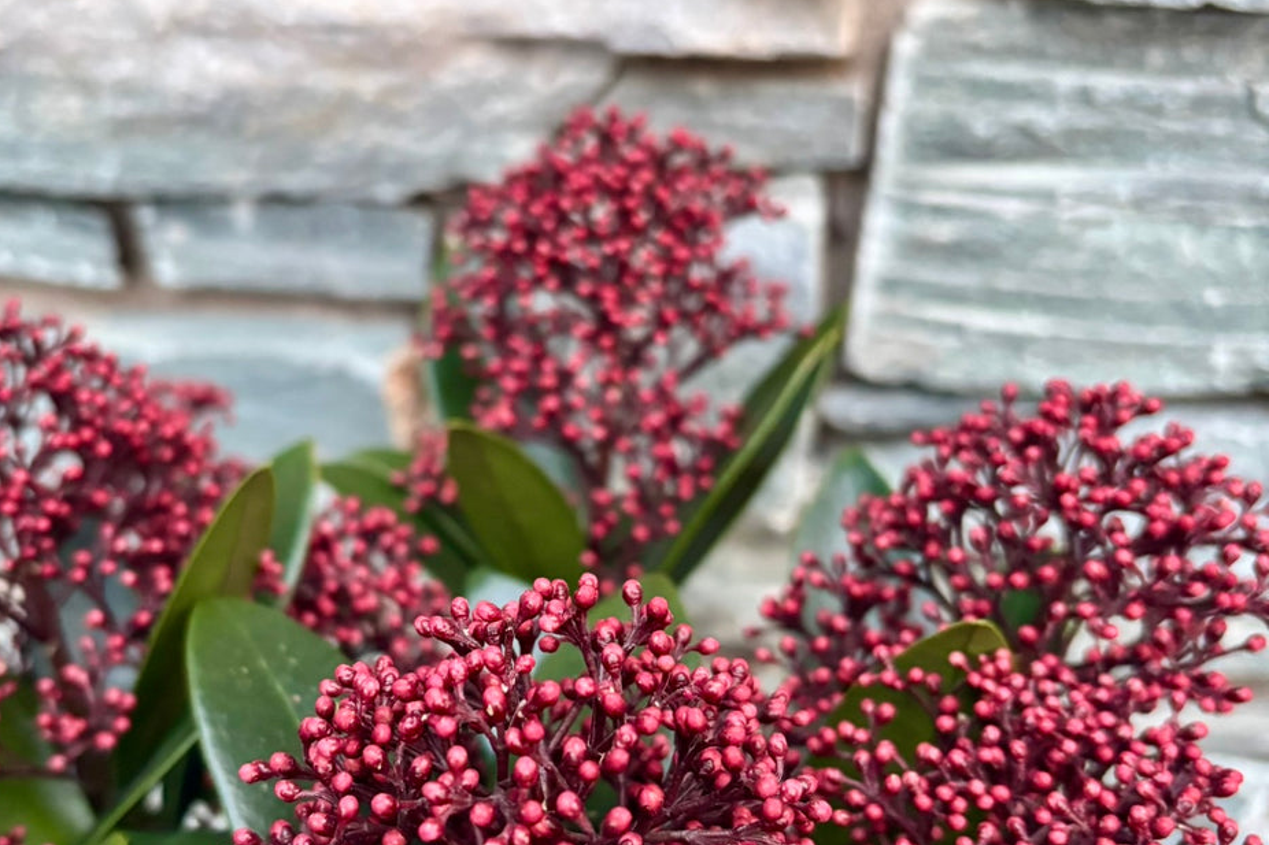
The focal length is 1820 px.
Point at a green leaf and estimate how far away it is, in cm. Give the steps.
Pixel: (198, 582)
Edge pixels: (119, 775), (265, 469)
Size in pixels = √((265 − 119)² + (775 − 469)²) = 339 px
Actual size ≈ 5.6 cm
Distance = focal length × actual size / size in pixels = 1820 × 5.6 / 339 = 30.1 cm
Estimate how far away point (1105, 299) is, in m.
0.409
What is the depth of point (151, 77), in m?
0.406
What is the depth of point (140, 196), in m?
0.428
